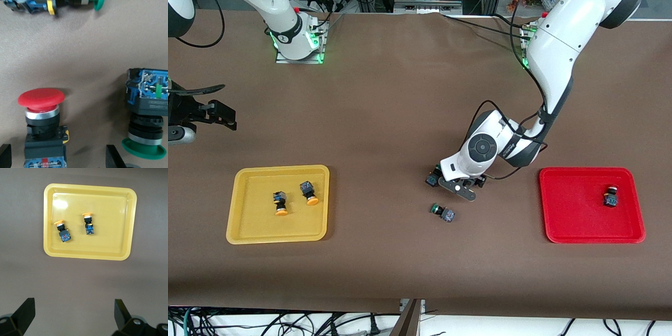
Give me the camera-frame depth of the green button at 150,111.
14.1 centimeters or so.
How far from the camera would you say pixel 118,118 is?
It's 16.9 centimeters away.
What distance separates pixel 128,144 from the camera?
About 15.2 centimeters.
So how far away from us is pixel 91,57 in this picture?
Looks like 15.6 centimeters.
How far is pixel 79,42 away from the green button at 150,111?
They're about 8.8 centimeters apart.
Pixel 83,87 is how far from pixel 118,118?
Around 4.9 centimeters, point to point.
